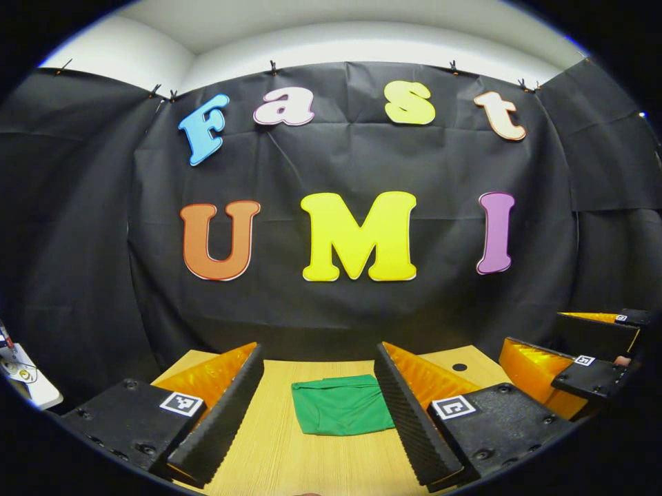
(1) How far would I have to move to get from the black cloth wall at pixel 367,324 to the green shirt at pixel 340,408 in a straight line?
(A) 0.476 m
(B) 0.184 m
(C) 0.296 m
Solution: (C) 0.296 m
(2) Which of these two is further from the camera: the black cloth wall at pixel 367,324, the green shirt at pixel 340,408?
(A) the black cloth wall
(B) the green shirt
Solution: (A) the black cloth wall
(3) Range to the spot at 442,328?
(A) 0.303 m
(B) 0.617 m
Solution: (B) 0.617 m
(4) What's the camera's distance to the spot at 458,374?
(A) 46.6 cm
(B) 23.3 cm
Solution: (A) 46.6 cm
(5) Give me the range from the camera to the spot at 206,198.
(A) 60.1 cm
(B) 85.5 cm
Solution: (A) 60.1 cm
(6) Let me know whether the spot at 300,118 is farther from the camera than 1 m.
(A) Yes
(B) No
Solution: (B) No
